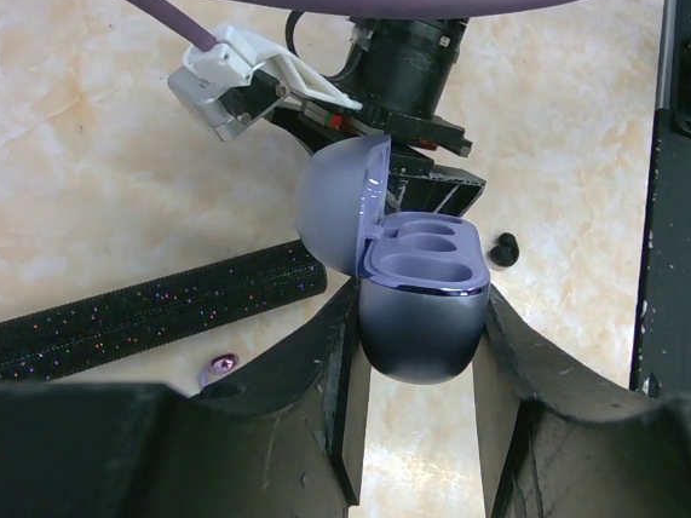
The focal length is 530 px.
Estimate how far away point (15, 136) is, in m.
0.339
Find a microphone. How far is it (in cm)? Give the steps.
Position in the image: (53, 343)
Opposite edges: (104, 294), (119, 359)
Size in pixels = sqrt((119 - 104)^2 + (359 - 294)^2) = 67 px
Physical size: about 3.7 cm
Depth = focal length * physical size / size in pixels = 530 * 3.7 / 67 = 29.3 cm
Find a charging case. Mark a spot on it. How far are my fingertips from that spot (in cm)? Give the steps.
Where the fingertips would meet: pixel (419, 296), depth: about 14.9 cm
Charging case: pixel (409, 252), depth: about 10.5 cm
Forward = object depth - fingertip depth = 10.5 - 14.9 = -4.4 cm
Right of the fingertips: about -0.2 cm
Down from the fingertips: about -1.4 cm
Total distance = sqrt(forward^2 + right^2 + down^2) = sqrt((-4.4)^2 + (-0.2)^2 + (-1.4)^2) = 4.6 cm
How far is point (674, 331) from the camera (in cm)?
43.2
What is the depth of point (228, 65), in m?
0.211
